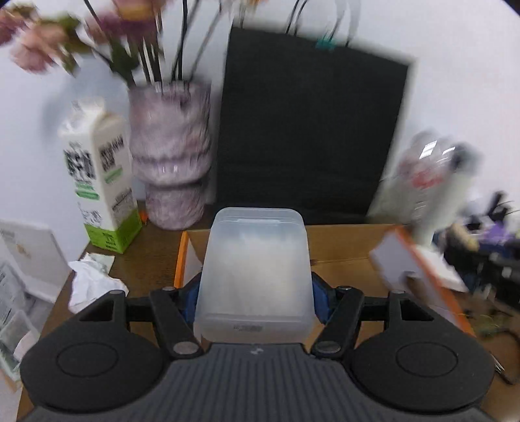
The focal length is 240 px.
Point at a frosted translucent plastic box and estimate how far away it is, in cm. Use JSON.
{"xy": [255, 276], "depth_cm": 12.1}
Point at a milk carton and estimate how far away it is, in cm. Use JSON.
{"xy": [97, 182], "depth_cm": 26.5}
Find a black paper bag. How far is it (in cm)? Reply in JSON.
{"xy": [309, 136], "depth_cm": 31.0}
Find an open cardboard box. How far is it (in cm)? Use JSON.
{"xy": [341, 240], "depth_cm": 35.0}
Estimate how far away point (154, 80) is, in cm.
25.5
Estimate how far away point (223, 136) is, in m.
0.305
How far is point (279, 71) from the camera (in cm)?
26.3
